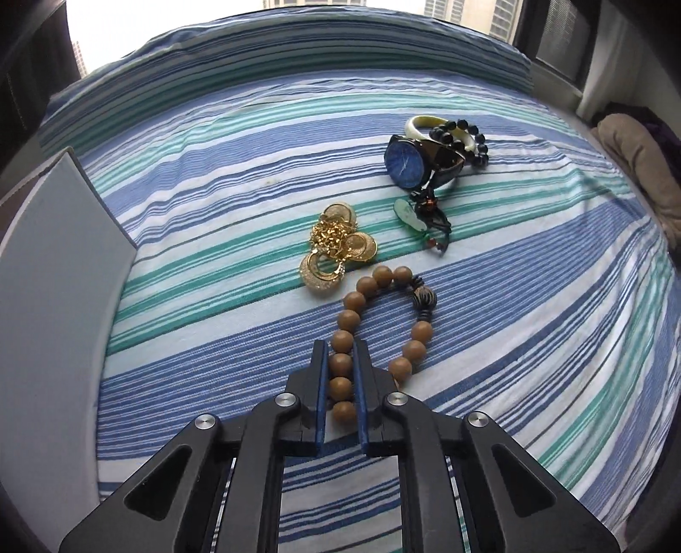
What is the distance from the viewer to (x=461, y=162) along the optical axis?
18.6 centimetres

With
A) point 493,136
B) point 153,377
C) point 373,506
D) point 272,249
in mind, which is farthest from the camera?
point 493,136

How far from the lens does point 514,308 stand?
14.3cm

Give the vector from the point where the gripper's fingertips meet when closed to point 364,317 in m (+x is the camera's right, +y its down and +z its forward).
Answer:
(0.014, -0.016, 0.008)

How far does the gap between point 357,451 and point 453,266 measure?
122mm

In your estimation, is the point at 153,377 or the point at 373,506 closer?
the point at 373,506

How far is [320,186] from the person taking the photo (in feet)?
0.62

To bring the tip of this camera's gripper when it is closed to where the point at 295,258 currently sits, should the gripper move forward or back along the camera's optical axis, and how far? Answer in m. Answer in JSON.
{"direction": "forward", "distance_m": 0.025}

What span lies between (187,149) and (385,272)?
24.2 cm

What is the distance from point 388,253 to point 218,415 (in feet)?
0.44

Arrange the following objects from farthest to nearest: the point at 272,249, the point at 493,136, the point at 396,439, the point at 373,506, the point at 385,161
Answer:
1. the point at 493,136
2. the point at 385,161
3. the point at 272,249
4. the point at 373,506
5. the point at 396,439

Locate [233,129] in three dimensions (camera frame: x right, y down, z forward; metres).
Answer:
(-0.116, -0.169, 0.238)

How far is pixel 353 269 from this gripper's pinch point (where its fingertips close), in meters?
0.05

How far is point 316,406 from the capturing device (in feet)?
0.26

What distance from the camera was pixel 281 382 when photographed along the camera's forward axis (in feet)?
0.40

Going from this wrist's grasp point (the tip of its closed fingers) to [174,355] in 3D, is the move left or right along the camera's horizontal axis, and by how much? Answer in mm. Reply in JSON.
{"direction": "left", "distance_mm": 91}

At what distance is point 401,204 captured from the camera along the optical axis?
0.17 metres

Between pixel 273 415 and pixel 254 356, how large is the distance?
60mm

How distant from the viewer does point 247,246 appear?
0.523 feet

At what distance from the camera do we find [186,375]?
118mm

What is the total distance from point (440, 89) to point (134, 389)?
53.0cm

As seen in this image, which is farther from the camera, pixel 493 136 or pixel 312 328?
pixel 493 136

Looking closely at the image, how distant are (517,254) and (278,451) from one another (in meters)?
0.20

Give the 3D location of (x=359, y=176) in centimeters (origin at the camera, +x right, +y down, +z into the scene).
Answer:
(1.6, -8.3, 19.6)

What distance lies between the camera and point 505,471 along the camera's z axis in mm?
48

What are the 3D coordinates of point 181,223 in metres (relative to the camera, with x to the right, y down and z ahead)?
(-0.118, -0.043, 0.168)

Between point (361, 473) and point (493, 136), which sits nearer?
point (361, 473)
